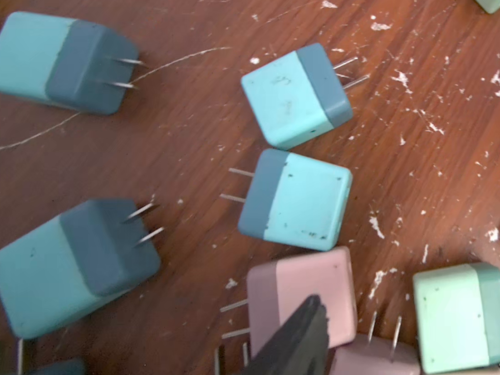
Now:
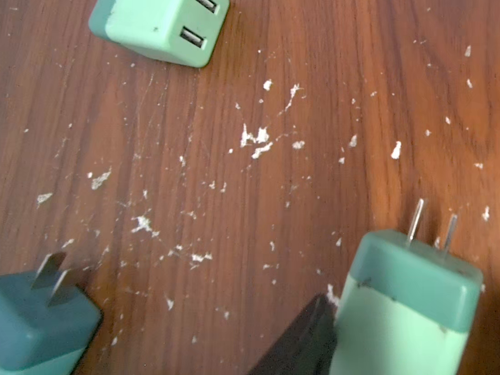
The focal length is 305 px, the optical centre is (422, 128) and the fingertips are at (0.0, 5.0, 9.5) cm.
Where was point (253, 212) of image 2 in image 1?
[482, 126]
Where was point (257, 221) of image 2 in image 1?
[482, 133]
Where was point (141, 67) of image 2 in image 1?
out of view
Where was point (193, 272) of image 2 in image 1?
[426, 133]
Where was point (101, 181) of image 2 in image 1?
[380, 28]
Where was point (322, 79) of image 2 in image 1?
out of view
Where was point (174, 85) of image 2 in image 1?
[461, 8]
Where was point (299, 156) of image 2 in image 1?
out of view
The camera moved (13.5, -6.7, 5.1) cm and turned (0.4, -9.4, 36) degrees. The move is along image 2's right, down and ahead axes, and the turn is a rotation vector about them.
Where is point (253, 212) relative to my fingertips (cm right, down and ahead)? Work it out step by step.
Same point in image 1: (482, 126)
Lens distortion: small
Corrected for the turn = (482, 126) rotated by (-0.4, 9.4, -36) degrees = (520, 76)
Shift in x = 520 - 253 = 267 px
Pixels from centre = 520 - 422 = 98 px
Depth = (focal length * move right - pixels from centre * move ahead) / shift = (305 * 13.5 - 98 * 5.1) / 267 = (4117.5 - 499.8) / 267 = 3617.7 / 267 = 13.5 cm
Right of the camera ~ -7.4 cm
Down from the camera ~ 3.5 cm
From the fingertips = (right, down, depth) - fingertips = (-7.4, 3.5, 13.5) - (0.0, 5.0, 9.5) = (-7.4, -1.5, 4.0) cm
Between the fingers? no
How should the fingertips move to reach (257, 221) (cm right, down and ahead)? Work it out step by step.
Same point in image 1: (482, 133)
Lens distortion: small
Corrected for the turn = (482, 133) rotated by (-0.4, 9.4, -36) degrees = (524, 82)
Shift in x = 524 - 257 = 267 px
Pixels from centre = 524 - 422 = 102 px
Depth = (focal length * move right - pixels from centre * move ahead) / shift = (305 * 13.5 - 102 * 5.1) / 267 = (4117.5 - 520.2) / 267 = 3597.3 / 267 = 13.5 cm
Right of the camera ~ -7.3 cm
Down from the camera ~ 3.8 cm
From the fingertips = (right, down, depth) - fingertips = (-7.3, 3.8, 13.5) - (0.0, 5.0, 9.5) = (-7.3, -1.2, 4.0) cm
Between the fingers? no
